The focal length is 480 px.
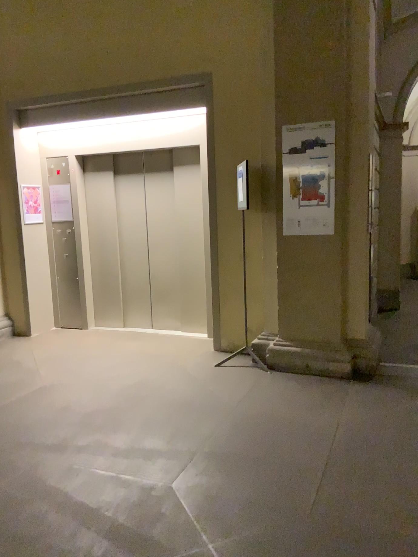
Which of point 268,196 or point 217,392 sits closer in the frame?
point 217,392

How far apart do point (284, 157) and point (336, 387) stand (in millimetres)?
1913

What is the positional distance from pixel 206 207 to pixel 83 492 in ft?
9.66

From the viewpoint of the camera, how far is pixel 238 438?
3.02m

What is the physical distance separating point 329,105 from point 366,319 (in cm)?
183

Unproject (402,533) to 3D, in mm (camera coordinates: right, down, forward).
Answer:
(838, 1104, 2105)

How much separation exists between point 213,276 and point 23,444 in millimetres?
2400

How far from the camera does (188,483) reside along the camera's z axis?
253 centimetres

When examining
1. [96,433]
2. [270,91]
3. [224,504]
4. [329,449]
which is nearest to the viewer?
[224,504]

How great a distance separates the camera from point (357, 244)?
4.08 meters

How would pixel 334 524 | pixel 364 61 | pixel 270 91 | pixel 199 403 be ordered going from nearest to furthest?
pixel 334 524 → pixel 199 403 → pixel 364 61 → pixel 270 91

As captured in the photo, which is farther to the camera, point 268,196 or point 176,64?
point 176,64

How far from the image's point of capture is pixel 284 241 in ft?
13.6

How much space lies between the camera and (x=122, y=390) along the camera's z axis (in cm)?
386

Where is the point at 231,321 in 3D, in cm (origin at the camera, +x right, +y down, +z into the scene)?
(22, 43, 476)

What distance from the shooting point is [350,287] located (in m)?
4.13

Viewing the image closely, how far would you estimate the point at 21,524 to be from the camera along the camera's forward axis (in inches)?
87.7

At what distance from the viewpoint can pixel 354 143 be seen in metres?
3.93

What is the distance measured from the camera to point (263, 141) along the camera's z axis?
442 centimetres

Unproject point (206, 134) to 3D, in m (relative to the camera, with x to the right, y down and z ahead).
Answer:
(-0.02, -1.39, 4.66)

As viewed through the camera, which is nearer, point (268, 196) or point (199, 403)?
point (199, 403)

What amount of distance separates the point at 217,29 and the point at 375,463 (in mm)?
3847

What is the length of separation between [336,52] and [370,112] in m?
0.55
